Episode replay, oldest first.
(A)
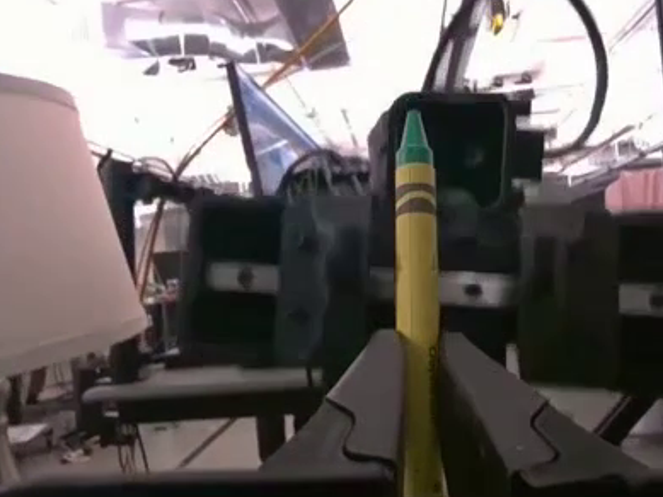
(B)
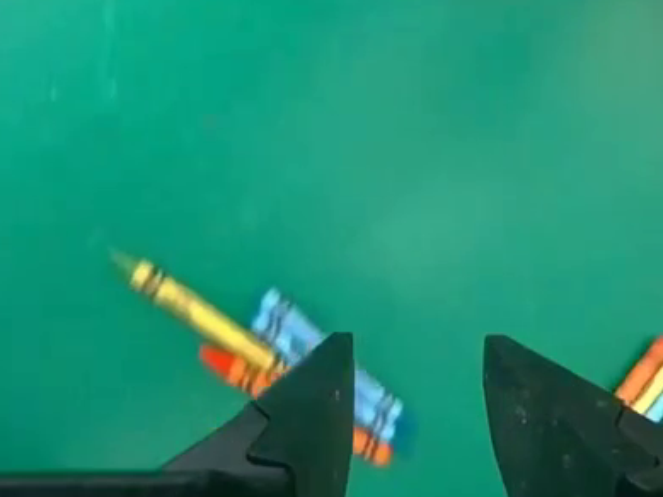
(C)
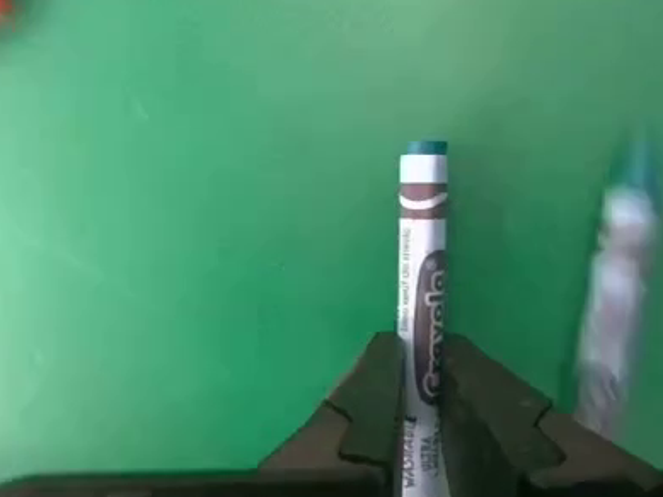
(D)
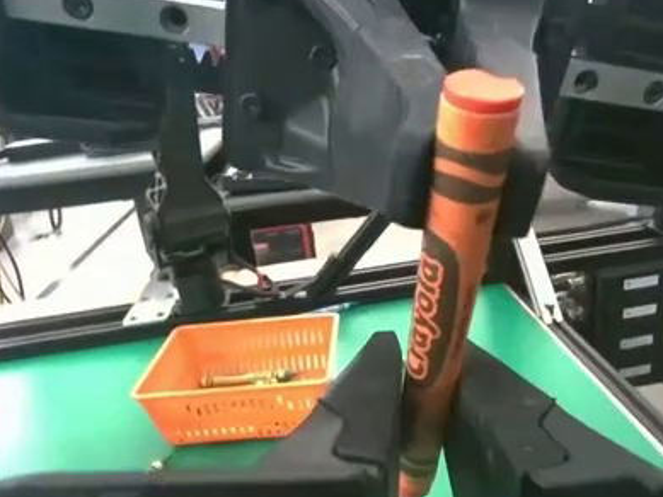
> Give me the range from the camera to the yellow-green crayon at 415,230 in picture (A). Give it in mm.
111
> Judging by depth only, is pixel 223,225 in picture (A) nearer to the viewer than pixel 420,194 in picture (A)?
no
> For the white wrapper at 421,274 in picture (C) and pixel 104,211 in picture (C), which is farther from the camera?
pixel 104,211 in picture (C)
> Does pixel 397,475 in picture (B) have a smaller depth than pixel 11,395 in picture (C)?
no
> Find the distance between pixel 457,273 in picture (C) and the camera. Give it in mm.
107
